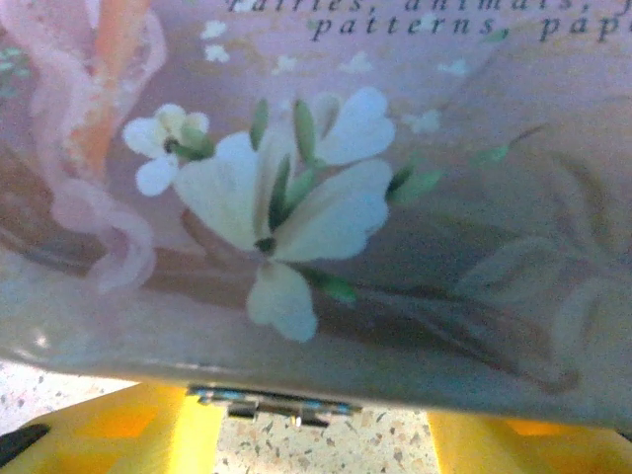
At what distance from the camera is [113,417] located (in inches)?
2.81

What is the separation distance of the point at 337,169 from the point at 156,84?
2.8cm

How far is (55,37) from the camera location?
0.056 m

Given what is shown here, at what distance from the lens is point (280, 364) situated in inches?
1.78

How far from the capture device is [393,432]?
0.117m

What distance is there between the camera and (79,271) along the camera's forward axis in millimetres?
49

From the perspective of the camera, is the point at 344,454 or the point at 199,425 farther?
the point at 344,454

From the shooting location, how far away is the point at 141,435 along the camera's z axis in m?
0.061

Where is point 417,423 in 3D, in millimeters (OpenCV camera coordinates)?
(30, 55, 117)

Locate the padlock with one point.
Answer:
[272,403]

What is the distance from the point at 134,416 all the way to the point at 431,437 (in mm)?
85

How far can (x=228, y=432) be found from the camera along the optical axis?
0.398ft

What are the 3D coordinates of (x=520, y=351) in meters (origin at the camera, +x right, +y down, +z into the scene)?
(0.023, 0.013, 0.044)

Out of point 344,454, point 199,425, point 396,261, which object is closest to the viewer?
point 396,261

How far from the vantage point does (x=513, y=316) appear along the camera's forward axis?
0.044m

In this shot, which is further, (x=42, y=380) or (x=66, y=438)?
(x=42, y=380)

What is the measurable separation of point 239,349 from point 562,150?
0.046 m

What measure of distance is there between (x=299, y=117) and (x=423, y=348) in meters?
0.032
